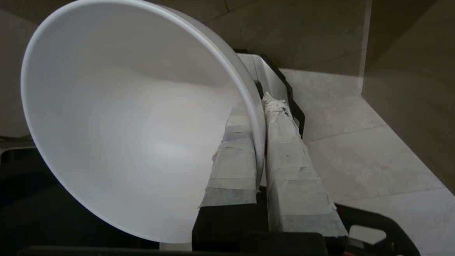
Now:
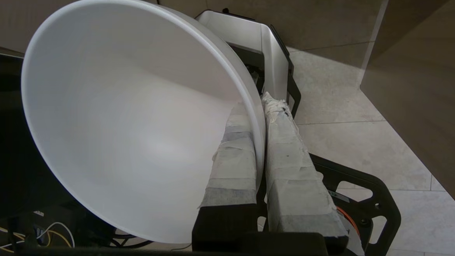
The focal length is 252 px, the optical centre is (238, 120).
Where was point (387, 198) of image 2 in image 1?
[401, 236]
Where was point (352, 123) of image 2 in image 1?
[361, 131]
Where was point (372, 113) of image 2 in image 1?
[380, 118]
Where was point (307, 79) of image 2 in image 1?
[308, 95]
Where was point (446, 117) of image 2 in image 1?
[448, 129]
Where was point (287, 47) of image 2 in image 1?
[283, 70]
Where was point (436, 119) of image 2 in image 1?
[439, 130]
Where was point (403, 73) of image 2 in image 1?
[399, 82]
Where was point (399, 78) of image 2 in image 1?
[396, 87]
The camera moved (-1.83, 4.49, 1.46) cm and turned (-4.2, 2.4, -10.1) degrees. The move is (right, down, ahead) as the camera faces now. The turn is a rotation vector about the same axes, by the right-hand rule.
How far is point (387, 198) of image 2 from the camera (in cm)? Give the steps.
Same point in image 1: (401, 236)
Lens distortion: small
With the camera's turn undone = (401, 236) rotated by (4.2, -2.4, 10.1) degrees = (362, 236)
Disparity in y = 236 − 198 = 38 px
Pixels from centre = 236 − 120 = 116 px
Depth = (focal length × move down − pixels from centre × move ahead) / disparity = (252 × 4.49 − 116 × 1.46) / 38 = (1131.48 − 169.36) / 38 = 962.12 / 38 = 25.3 cm
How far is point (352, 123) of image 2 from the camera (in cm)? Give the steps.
Same point in image 1: (361, 131)
Lens distortion: small
With the camera's turn undone = (361, 131) rotated by (4.2, -2.4, 10.1) degrees = (346, 133)
Disparity in y = 133 − 123 = 10 px
Pixels from centre = 133 − 120 = 13 px
Depth = (focal length × move down − pixels from centre × move ahead) / disparity = (252 × 4.49 − 13 × 1.46) / 10 = (1131.48 − 18.98) / 10 = 1112.5 / 10 = 111.2 cm
